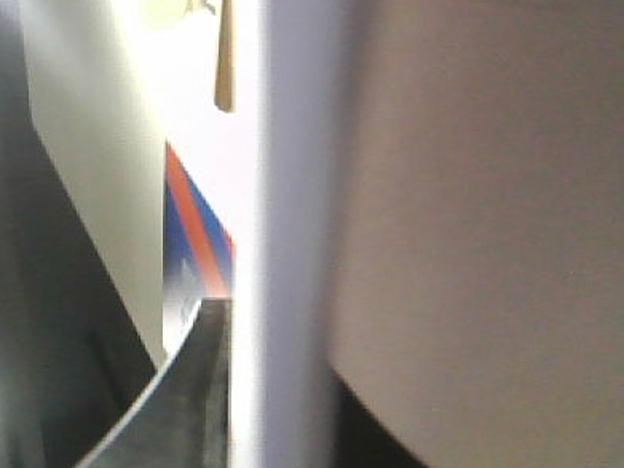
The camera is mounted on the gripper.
Question: Quick one: depth of point <300, 16>? (Unit: cm)
Answer: Roughly 6.3 cm.

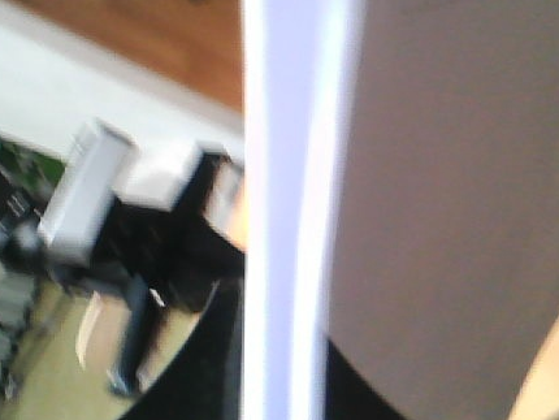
Question: Quick one: depth of point <211, 353>? (Unit: cm)
Answer: Roughly 9.0 cm.

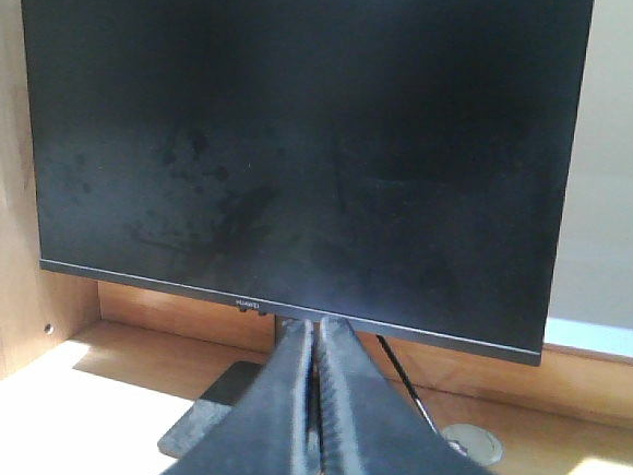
Question: Quick one: depth of point <391, 303>? (Unit: cm)
Answer: Roughly 47.8 cm.

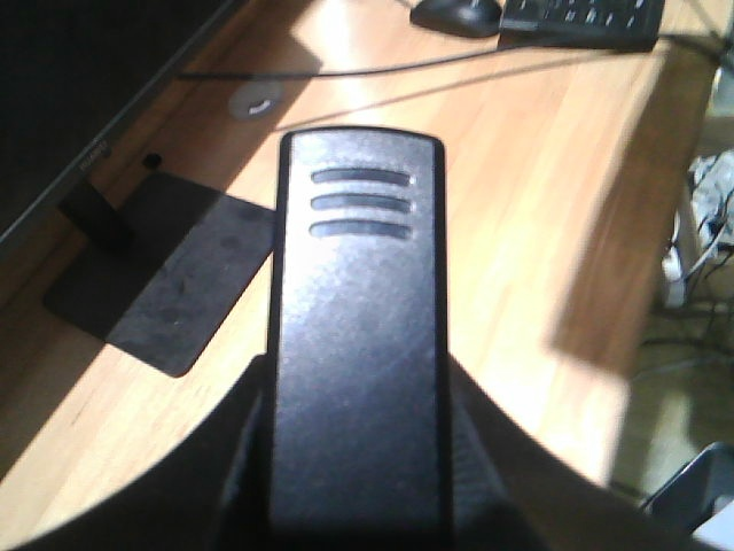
Question: Quick one: depth of point <638, 458>? (Unit: cm)
Answer: Roughly 106.1 cm.

